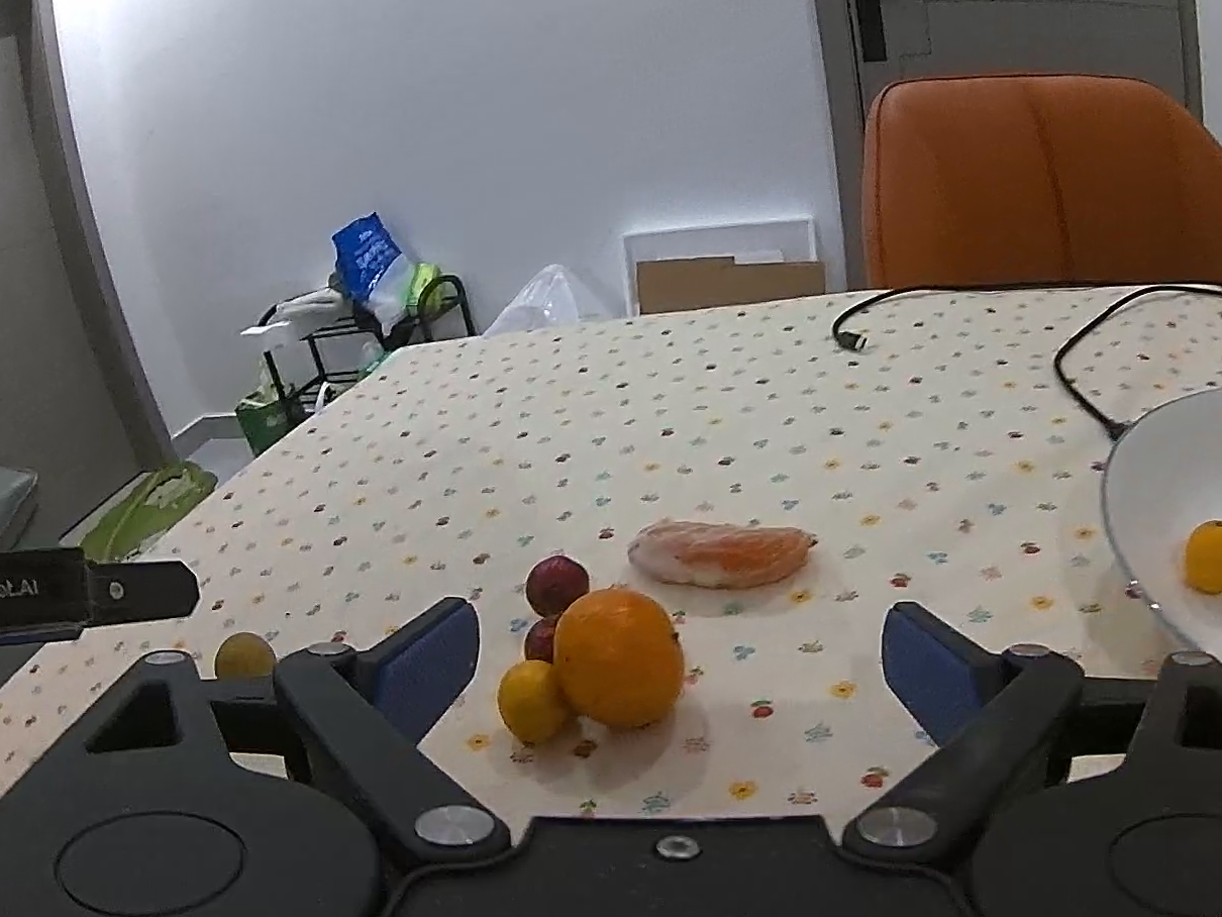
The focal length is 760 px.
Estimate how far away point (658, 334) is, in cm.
55.2
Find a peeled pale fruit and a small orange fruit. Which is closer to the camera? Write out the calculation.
Peeled pale fruit: at (726, 556), depth ~ 27.9 cm
Small orange fruit: at (1214, 552), depth ~ 21.3 cm
Comparison: 21.3 < 27.9
Closer to the camera: small orange fruit
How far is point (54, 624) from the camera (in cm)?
15.1
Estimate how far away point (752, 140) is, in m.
1.66
